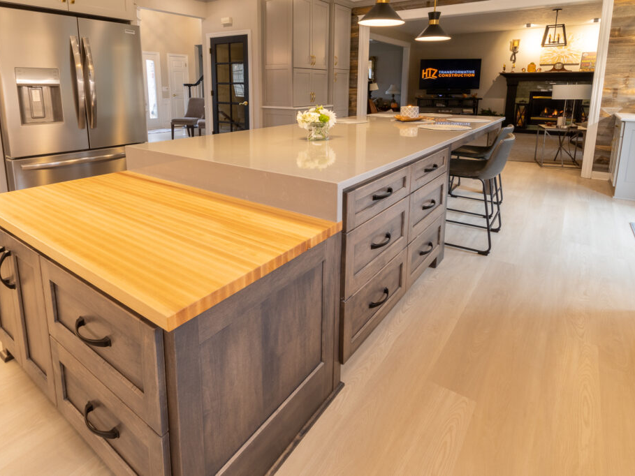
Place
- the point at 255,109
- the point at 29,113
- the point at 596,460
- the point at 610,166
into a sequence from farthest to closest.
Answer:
the point at 255,109 > the point at 610,166 > the point at 29,113 > the point at 596,460

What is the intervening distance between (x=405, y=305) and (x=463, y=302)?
0.35m

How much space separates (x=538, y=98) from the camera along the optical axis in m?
11.5

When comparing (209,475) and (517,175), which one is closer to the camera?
(209,475)

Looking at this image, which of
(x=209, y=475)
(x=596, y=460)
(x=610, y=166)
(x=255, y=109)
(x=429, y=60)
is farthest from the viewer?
(x=429, y=60)

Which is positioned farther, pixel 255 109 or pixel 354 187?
pixel 255 109

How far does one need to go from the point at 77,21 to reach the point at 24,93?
0.66 m

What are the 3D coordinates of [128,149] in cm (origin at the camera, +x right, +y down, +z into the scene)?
(-91, -43, 219)

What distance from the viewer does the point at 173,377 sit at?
991 millimetres

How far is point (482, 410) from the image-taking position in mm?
1742

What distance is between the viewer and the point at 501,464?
4.90 ft

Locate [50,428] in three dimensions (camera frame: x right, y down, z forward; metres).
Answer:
(-0.96, 0.69, 1.63)

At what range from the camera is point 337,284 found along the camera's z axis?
162 centimetres

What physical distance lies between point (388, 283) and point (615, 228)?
114 inches

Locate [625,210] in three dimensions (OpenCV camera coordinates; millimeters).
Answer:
(3118, -280, 4539)

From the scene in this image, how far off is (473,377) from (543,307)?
2.90 feet

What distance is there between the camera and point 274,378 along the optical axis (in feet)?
4.51

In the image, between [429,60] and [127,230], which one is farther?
[429,60]

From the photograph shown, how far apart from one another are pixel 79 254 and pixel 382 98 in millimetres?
13546

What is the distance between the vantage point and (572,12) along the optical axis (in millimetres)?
8768

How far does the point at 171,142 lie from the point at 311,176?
1170 mm

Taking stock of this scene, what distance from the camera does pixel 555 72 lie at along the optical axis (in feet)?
35.6

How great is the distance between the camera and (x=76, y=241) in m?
1.25
